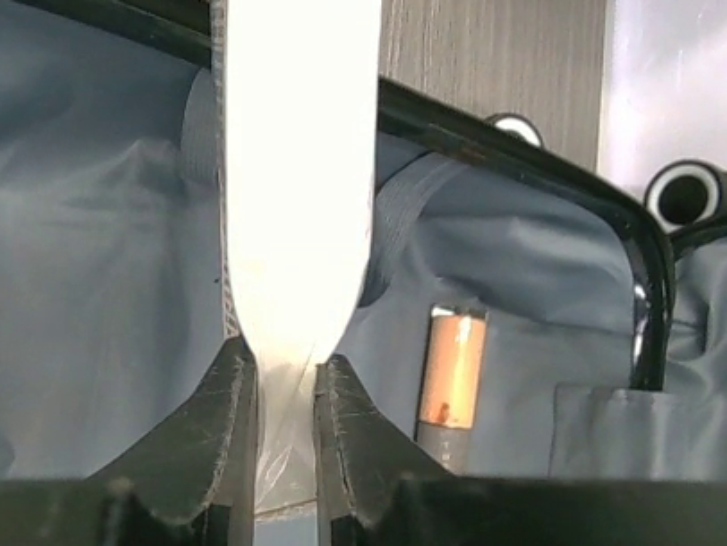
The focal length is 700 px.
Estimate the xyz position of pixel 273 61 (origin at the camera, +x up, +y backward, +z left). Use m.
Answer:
(0.035, -0.116, 0.015)

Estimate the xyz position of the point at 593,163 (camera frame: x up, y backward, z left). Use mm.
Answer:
(83, -550, -174)

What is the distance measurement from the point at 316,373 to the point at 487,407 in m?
0.326

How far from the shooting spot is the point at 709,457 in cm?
42.4

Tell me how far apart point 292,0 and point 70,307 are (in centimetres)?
21.1

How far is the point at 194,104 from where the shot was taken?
0.242 m

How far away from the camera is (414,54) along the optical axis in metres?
0.436

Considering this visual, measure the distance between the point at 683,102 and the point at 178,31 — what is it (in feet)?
1.476

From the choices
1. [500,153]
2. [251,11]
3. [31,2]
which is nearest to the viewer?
[251,11]

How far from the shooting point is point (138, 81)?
0.799ft

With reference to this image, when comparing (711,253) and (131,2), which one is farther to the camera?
(711,253)

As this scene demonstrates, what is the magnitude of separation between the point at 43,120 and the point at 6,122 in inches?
0.53

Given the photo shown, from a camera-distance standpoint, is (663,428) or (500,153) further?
(663,428)

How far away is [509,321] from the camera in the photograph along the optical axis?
44.0 cm

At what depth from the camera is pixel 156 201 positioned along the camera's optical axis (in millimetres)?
302

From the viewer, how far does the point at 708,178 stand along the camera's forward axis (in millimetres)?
459

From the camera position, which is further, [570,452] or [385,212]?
[570,452]

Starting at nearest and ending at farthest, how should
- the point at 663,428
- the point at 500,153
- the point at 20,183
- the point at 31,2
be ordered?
the point at 31,2, the point at 20,183, the point at 500,153, the point at 663,428

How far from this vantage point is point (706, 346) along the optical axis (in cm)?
42.6

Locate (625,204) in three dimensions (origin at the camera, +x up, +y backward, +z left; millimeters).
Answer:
(34, -358, -129)

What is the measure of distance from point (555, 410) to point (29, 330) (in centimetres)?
29.3

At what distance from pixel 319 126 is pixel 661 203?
41.2 cm

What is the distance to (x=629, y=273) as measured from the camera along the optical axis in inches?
15.53
